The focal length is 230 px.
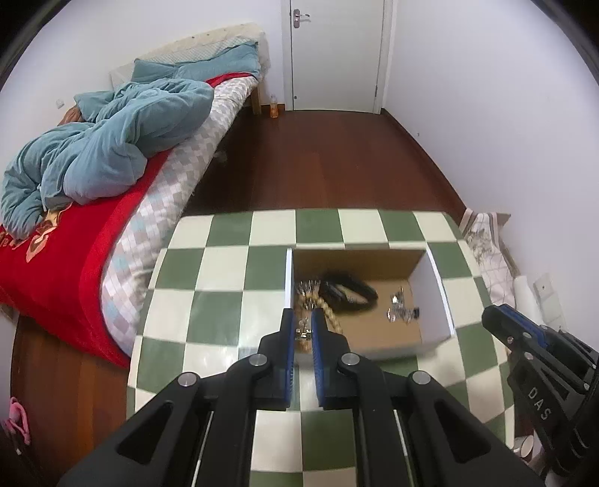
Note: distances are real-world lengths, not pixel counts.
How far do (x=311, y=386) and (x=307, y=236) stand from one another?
0.23 m

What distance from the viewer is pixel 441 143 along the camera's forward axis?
1111mm

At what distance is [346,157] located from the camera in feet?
4.46

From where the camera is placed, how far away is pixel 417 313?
0.916 ft

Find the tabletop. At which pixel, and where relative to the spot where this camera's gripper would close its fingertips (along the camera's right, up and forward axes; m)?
(225, 300), offset (-0.106, -0.030, 0.174)

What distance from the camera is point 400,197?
1140 millimetres

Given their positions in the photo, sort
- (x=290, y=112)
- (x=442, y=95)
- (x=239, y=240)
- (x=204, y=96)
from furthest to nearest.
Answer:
1. (x=290, y=112)
2. (x=442, y=95)
3. (x=204, y=96)
4. (x=239, y=240)

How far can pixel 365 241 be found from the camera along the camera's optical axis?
0.36 meters

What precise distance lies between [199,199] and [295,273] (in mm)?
1037

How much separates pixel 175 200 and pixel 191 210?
26.59 inches

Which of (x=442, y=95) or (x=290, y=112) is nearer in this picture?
(x=442, y=95)

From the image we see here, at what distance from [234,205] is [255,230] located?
2.570ft

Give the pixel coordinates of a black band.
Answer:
(348, 294)

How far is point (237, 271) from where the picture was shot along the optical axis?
0.33 m

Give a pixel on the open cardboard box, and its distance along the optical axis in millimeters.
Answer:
(442, 300), 224 millimeters

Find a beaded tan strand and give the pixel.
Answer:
(330,315)

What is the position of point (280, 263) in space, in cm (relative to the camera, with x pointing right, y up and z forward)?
(-3.1, -1.4, 34.2)

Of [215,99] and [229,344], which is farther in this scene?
[215,99]

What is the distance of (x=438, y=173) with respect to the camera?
3.926ft

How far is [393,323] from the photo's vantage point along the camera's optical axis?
0.921 feet

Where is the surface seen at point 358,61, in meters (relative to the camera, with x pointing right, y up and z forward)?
(0.514, 1.727, 1.478)
